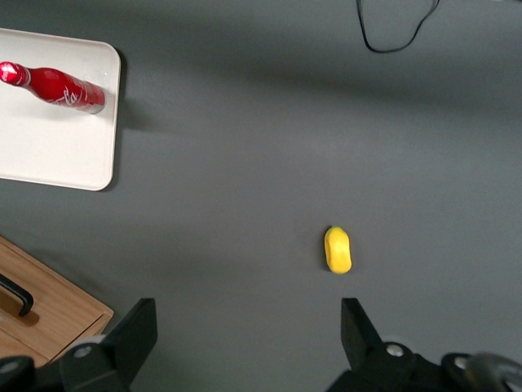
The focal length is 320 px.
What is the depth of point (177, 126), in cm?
57.4
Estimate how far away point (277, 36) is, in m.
0.554
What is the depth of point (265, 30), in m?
0.553
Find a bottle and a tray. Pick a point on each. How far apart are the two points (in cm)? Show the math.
Bottle: at (53, 86), depth ≈ 44.2 cm
Tray: at (53, 144), depth ≈ 57.9 cm
Difference across the image ≈ 11.1 cm
Depth difference = 57.9 - 44.2 = 13.7 cm
Total distance = √(difference across the image² + depth difference²) = √(11.1² + 13.7²) = 17.6 cm
